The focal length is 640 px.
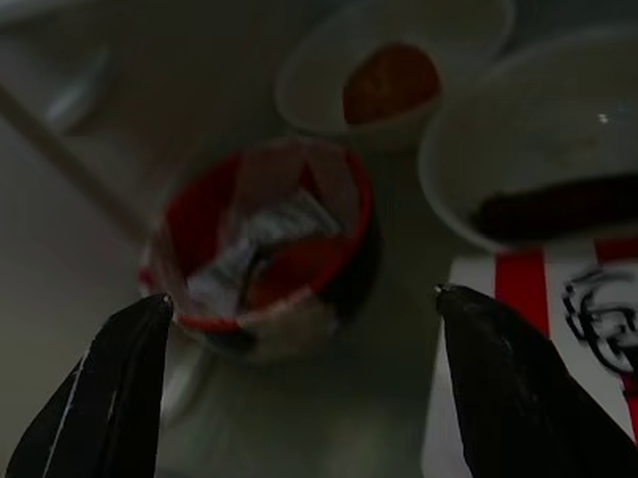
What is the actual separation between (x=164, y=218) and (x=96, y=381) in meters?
0.295

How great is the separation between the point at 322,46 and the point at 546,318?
308mm

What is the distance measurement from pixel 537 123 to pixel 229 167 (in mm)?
178

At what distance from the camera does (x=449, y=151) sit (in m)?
0.356

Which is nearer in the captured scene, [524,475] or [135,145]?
[524,475]

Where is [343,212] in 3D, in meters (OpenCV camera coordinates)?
(0.013, -0.016, 0.370)

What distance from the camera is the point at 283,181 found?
0.386 metres

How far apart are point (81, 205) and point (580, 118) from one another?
27.7 cm

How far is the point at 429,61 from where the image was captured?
0.394m

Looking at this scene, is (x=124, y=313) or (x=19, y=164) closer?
(x=124, y=313)

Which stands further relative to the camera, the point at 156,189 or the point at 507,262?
the point at 156,189

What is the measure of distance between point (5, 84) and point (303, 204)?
17.7 cm

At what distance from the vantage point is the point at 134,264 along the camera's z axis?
353 millimetres

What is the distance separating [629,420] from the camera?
0.178 metres

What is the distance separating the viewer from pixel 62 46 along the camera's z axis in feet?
1.011

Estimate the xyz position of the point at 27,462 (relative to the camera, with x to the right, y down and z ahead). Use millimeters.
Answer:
(-32, 25, 69)

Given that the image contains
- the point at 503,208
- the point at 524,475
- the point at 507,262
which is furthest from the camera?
the point at 503,208

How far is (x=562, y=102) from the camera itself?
374 millimetres

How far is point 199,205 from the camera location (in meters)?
0.381

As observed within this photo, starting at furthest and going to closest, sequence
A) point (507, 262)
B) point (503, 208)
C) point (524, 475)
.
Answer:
point (503, 208), point (507, 262), point (524, 475)

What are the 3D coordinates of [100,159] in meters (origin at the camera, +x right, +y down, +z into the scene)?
(-0.118, -0.043, 0.332)

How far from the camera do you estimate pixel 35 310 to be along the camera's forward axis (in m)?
0.303
